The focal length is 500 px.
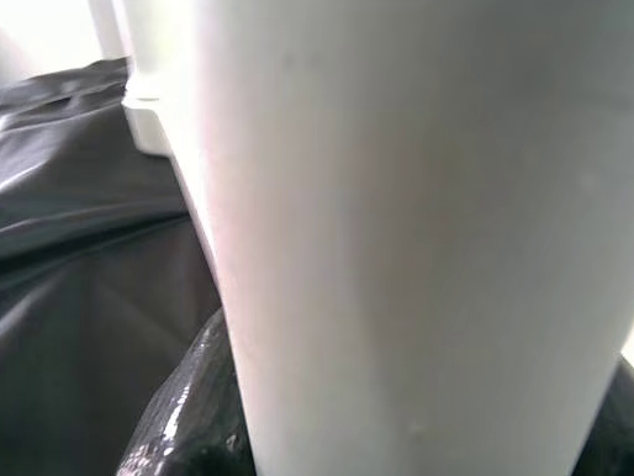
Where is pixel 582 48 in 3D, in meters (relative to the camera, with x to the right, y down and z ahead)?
(0.024, -0.017, 0.043)

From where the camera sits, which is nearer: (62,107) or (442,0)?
(442,0)

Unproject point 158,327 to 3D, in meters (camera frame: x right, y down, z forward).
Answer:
(-0.068, 0.038, 0.214)

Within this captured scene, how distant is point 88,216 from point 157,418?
0.782 feet

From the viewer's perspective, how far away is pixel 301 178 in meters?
0.054

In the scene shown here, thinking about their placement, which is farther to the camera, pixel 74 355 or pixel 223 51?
pixel 74 355

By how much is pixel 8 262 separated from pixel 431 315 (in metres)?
0.241

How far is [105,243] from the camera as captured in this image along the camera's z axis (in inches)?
10.06

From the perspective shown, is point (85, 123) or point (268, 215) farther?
point (85, 123)

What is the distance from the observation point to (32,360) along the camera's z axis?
190 millimetres

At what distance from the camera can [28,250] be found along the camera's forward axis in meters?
0.245

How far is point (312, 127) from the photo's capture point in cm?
5.1

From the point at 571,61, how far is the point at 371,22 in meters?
0.018

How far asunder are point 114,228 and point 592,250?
0.253 m

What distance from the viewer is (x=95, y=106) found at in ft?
1.504

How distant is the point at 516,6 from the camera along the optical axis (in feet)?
0.138

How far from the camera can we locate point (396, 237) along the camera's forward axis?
53 millimetres

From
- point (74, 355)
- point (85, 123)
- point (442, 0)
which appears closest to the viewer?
point (442, 0)

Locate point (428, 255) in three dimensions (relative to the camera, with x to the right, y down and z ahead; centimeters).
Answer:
(1.2, 0.2, 5.3)

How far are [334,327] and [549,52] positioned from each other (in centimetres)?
3.6

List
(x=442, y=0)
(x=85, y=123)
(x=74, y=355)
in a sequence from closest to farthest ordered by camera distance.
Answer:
(x=442, y=0) < (x=74, y=355) < (x=85, y=123)

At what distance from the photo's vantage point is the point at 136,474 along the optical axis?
2.23 inches
